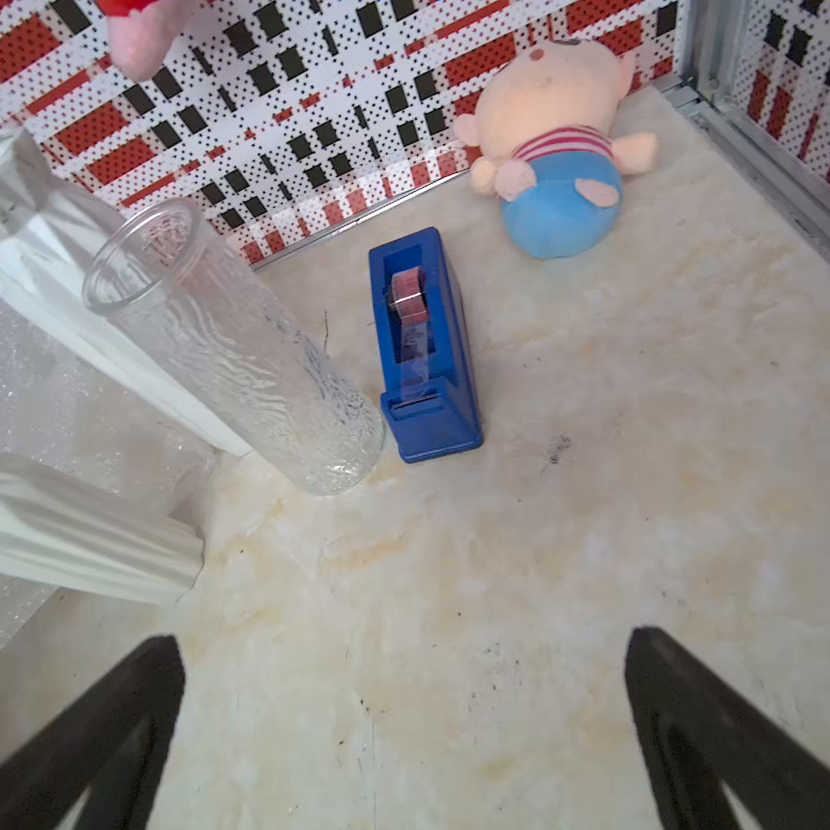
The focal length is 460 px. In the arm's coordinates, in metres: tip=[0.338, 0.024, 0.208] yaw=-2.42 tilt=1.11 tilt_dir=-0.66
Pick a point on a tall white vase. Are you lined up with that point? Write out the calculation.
Tall white vase: pixel (4, 514)
Going straight down, the gripper lands at: (532, 726)
Gap right in the image ≈ -0.251 m
Gap up in the image ≈ 0.086 m
Image right, in the arm's axes = (cos(yaw), sin(yaw)) = (cos(-2.42), sin(-2.42)) = (-0.751, -0.661)
Image up, in the arm's axes = (-sin(yaw), cos(yaw)) = (0.661, -0.751)
Move = gap right · image right + gap up · image up = -0.251 · (-0.751, -0.661) + 0.086 · (0.661, -0.751) = (0.245, 0.101) m
Goal = tip + move = (0.338, 0.024) + (0.245, 0.101) = (0.583, 0.125) m
Distance to move = √(0.245² + 0.101²) = 0.265 m
Lined up (within 0.02 m)? 0.265 ≥ 0.02, so no
